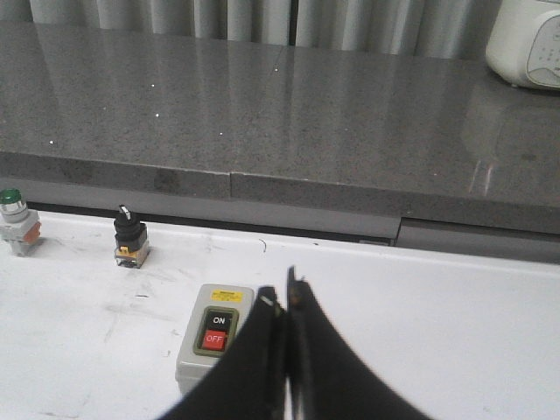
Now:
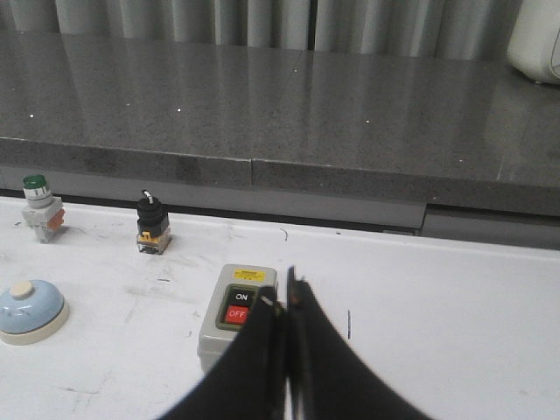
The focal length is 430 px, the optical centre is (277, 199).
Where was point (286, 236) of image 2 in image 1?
[265, 247]
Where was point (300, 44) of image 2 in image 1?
[281, 38]
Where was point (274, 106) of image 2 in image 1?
[254, 111]
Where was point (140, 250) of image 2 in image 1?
[118, 264]
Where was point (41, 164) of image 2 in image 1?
[16, 174]
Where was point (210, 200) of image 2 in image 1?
[189, 210]
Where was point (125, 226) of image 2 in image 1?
[103, 237]
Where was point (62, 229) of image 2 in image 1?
[39, 241]
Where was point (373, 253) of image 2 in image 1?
[349, 265]
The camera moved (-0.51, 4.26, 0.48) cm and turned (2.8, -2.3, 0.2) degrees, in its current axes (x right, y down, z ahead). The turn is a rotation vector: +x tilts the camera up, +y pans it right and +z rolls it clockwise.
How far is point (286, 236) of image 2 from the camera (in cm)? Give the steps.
Same point in image 1: (265, 247)
Lens distortion: small
Corrected for the turn = (265, 247) rotated by (-2.8, 2.3, -0.2) degrees = (282, 268)
Shift in y = 268 - 236 = 32 px
Pixels from centre = 268 - 199 = 69 px
Depth = (focal length · move down - pixels from centre · move ahead) / shift = (430 · 4.26 - 69 · 0.48) / 32 = (1831.8 - 33.12) / 32 = 1798.68 / 32 = 56.2 cm
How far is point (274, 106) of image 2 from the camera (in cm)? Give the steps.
Same point in image 1: (254, 111)
Lens distortion: small
Corrected for the turn = (254, 111) rotated by (-2.8, 2.3, -0.2) degrees = (271, 133)
Shift in y = 133 - 106 = 27 px
Pixels from centre = 133 - 199 = -66 px
Depth = (focal length · move down - pixels from centre · move ahead) / shift = (430 · 4.26 - (-66) · 0.48) / 27 = (1831.8 - (-31.68)) / 27 = 1863.48 / 27 = 69.0 cm
